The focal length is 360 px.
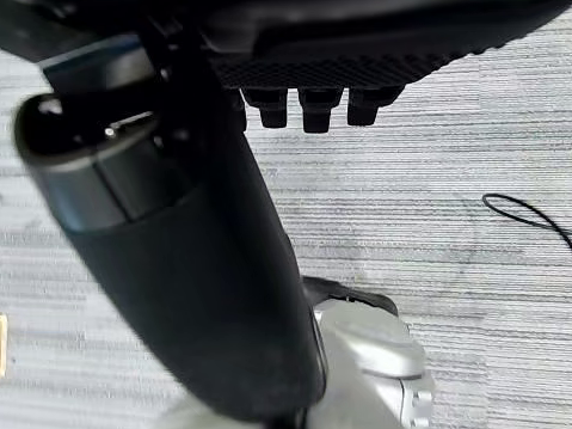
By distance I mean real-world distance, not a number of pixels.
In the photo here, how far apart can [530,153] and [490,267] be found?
20.9 centimetres

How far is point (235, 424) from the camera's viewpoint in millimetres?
87

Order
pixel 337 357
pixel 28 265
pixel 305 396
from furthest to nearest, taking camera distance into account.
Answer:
1. pixel 28 265
2. pixel 337 357
3. pixel 305 396

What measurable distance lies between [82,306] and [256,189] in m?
0.787

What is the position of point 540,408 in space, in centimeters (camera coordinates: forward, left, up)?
(59.3, -41.9, -31.9)

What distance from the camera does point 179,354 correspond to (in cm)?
7.1

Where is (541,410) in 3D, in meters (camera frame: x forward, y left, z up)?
(0.592, -0.421, -0.322)

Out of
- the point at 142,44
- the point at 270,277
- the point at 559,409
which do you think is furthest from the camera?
the point at 559,409

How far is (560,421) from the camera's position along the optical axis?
58.6 cm

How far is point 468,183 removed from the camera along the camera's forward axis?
619 mm

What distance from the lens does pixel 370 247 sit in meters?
0.646

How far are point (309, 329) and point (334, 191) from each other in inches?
22.68

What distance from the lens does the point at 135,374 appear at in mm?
699

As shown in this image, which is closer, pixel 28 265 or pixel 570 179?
pixel 570 179

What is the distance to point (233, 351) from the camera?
0.074 metres

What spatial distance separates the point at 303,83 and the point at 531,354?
2.334 ft

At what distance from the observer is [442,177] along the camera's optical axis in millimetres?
627

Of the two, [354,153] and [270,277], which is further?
[354,153]

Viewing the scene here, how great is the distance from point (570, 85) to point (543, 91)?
0.044 m

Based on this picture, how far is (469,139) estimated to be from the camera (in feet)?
2.048

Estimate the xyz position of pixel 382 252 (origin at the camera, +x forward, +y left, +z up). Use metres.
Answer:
(0.644, -0.174, -0.068)

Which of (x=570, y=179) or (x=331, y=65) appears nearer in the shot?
(x=331, y=65)

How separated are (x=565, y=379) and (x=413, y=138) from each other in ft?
1.546
